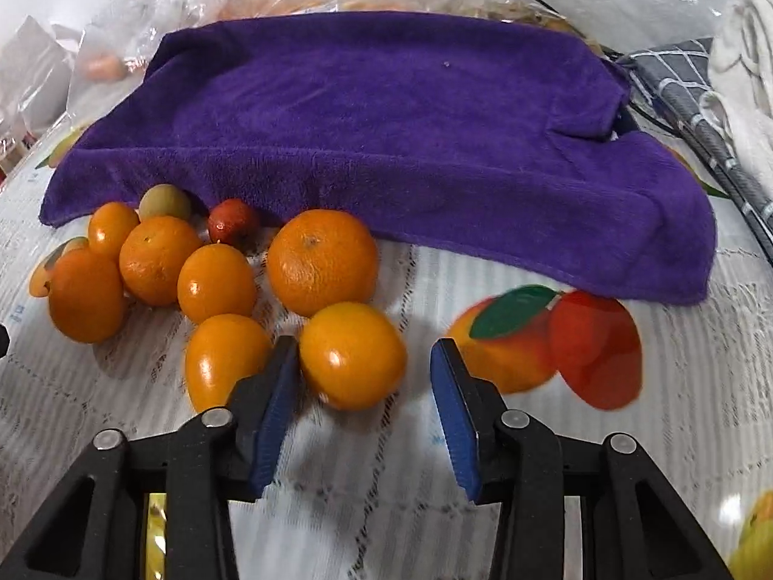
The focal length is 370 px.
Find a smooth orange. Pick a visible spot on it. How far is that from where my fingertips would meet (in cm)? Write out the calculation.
Where the fingertips would meet: pixel (367, 355), depth ~ 12.9 cm
Smooth orange: pixel (322, 259), depth ~ 12.4 cm
Ahead = object depth - fingertip depth = 12.4 - 12.9 = -0.5 cm
Right of the fingertips ~ -1.5 cm
Down from the fingertips ~ -3.4 cm
Straight-line distance = sqrt(ahead**2 + right**2 + down**2) = sqrt((-0.5)**2 + (-1.5)**2 + (-3.4)**2) = 3.7 cm
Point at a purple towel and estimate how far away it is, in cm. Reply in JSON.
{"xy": [456, 133], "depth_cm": 20.0}
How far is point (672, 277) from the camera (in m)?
0.12
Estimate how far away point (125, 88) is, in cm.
31.4
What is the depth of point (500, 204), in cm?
13.6
